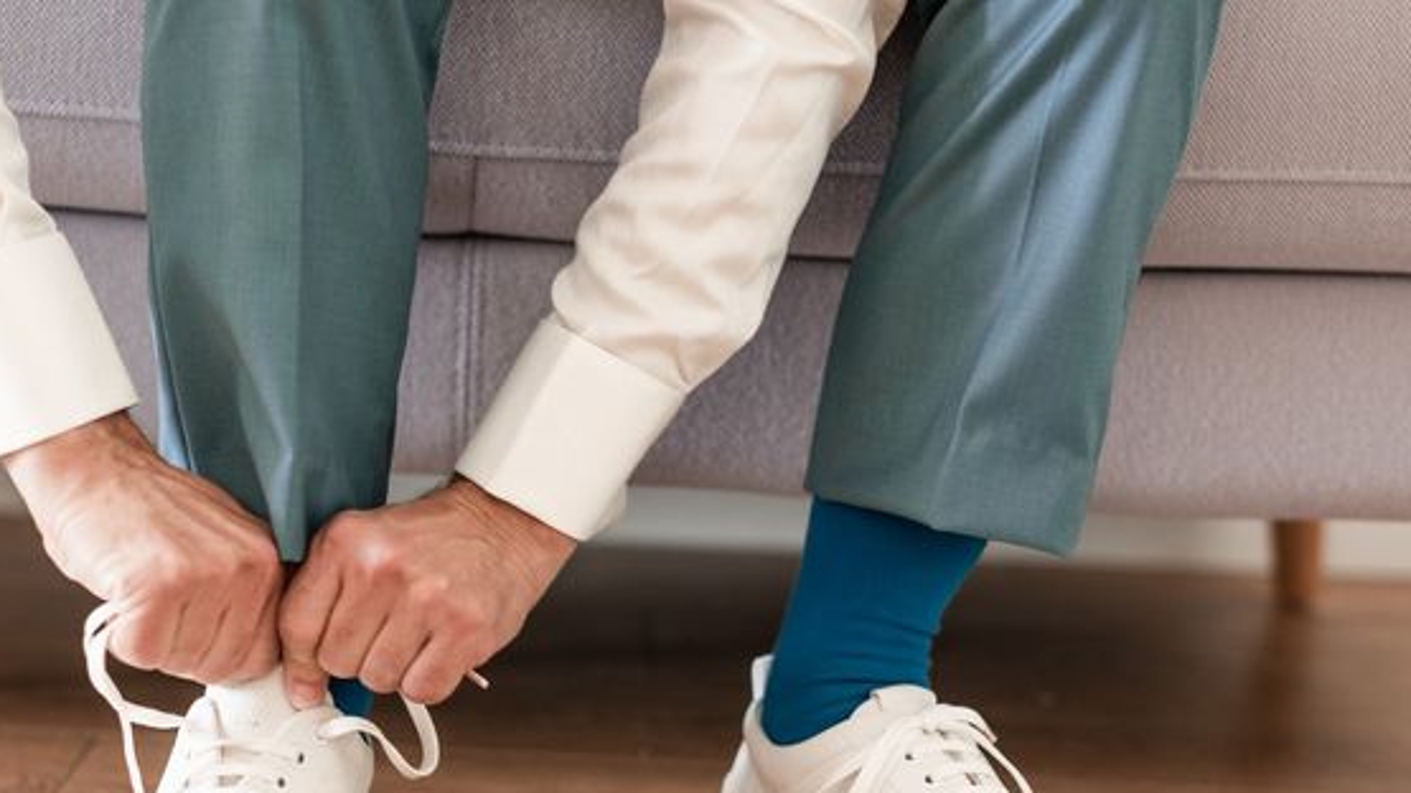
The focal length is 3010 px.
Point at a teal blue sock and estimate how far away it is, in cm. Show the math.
Position in the image: (860, 616)
Opposite edges: (774, 740), (919, 524)
Apparent size = √((919 - 774)² + (740 - 524)²) = 260 px
True size ≈ 12.2 cm
Depth = focal length × true size / apparent size = 3010 × 12.2 / 260 = 141.2 cm
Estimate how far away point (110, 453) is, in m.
1.272
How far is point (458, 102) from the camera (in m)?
1.472
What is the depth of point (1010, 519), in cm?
133.6
